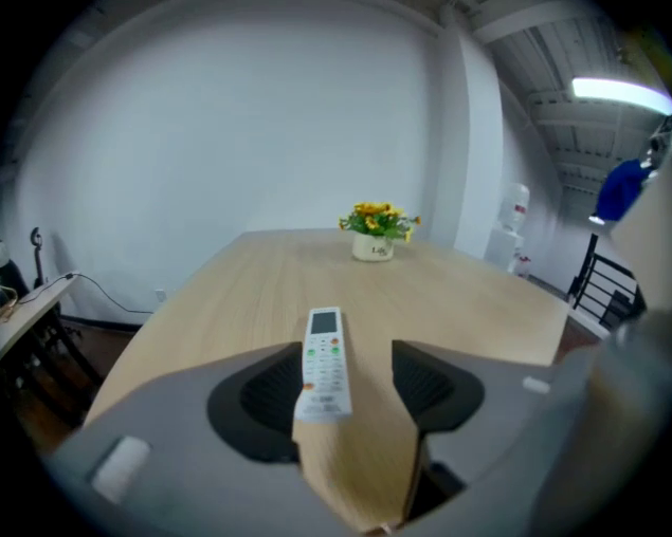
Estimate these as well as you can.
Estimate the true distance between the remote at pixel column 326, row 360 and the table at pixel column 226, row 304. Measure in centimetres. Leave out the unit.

20.3

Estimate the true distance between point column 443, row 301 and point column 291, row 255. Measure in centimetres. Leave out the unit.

42.0

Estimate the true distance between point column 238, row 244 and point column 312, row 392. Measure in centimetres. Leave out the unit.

62.0

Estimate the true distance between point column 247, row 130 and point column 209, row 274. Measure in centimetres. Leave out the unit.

76.8

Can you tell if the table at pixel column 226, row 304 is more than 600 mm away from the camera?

no

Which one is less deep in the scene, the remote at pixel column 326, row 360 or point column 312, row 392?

point column 312, row 392

